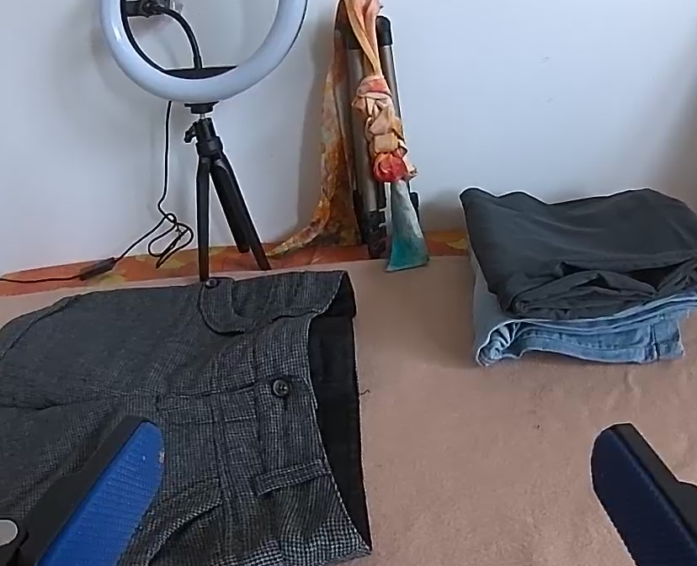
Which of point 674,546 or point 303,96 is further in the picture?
point 303,96

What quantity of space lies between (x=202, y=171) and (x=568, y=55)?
19.31 inches

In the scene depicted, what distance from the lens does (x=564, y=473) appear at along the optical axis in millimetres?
344

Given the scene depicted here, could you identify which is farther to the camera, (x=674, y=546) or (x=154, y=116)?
(x=154, y=116)

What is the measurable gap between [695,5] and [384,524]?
0.738 meters

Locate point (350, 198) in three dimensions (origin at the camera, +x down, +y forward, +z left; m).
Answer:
(-0.111, 0.678, -0.002)

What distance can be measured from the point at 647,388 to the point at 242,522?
0.352m

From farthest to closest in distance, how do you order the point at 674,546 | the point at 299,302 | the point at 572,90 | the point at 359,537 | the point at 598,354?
the point at 572,90, the point at 299,302, the point at 598,354, the point at 359,537, the point at 674,546

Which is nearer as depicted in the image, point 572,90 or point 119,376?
point 119,376

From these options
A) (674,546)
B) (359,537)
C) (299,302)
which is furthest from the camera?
(299,302)

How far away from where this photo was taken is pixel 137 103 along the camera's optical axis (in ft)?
2.177

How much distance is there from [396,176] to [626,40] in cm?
37.3

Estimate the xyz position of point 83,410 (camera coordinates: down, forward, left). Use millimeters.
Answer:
(118, 430, 246)

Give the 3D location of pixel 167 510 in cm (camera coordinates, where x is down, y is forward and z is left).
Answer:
(16.3, 33.5, 13.2)

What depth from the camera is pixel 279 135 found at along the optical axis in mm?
680

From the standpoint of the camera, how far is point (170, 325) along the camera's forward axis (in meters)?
0.554

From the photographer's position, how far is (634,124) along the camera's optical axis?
0.626 metres

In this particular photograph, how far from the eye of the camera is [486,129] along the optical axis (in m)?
0.654

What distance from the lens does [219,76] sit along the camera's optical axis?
551mm

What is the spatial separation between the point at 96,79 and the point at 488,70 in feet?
1.780

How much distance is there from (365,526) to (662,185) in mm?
645

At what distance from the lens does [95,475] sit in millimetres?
84

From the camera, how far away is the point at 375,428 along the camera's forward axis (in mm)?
415
